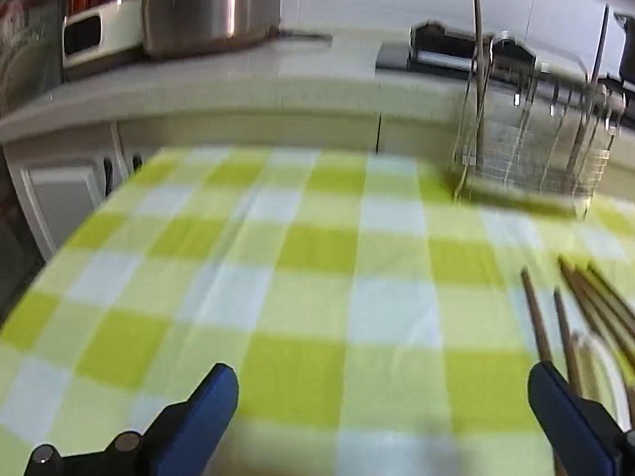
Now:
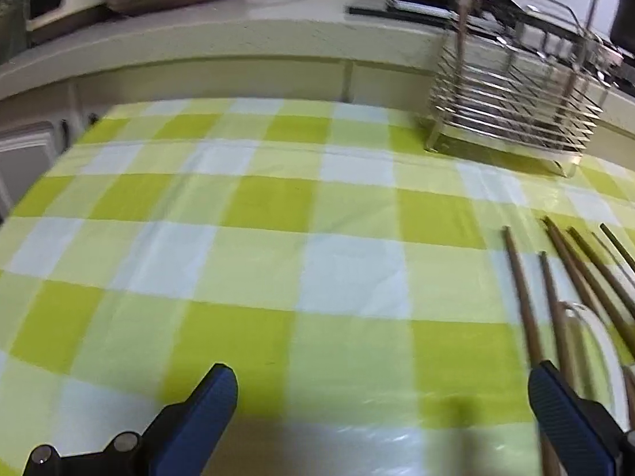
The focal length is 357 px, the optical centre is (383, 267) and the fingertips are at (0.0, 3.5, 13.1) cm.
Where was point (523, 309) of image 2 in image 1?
[539, 340]
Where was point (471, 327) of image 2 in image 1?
[494, 356]
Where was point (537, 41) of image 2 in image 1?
[549, 91]
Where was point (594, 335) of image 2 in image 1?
[602, 360]
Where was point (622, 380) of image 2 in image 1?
[625, 397]
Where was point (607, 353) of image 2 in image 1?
[612, 375]
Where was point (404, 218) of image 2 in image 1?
[435, 262]
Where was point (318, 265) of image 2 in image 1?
[363, 303]
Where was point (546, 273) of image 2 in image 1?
[559, 308]
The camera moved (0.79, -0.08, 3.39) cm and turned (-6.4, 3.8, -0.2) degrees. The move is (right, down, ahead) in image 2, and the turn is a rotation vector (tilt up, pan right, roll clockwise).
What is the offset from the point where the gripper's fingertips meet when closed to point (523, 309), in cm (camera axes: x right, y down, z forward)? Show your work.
In image 1: (539, 340)
Lens distortion: too large to triangulate
Depth ≈ 19.3 cm
Right of the camera ≈ 8.1 cm
Down from the camera ≈ 2.4 cm
Offset = (right, down, depth) - fingertips = (8.1, 2.4, 19.3) - (0.0, 3.5, 13.1) = (8.1, -1.1, 6.2) cm
Is that point where the fingertips would close? no
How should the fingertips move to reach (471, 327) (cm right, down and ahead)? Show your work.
In image 1: (494, 356)
Lens distortion: too large to triangulate
Depth ≈ 18.0 cm
Right of the camera ≈ 4.6 cm
Down from the camera ≈ 3.1 cm
Offset = (right, down, depth) - fingertips = (4.6, 3.1, 18.0) - (0.0, 3.5, 13.1) = (4.6, -0.4, 4.9) cm
Is that point where the fingertips would close? no
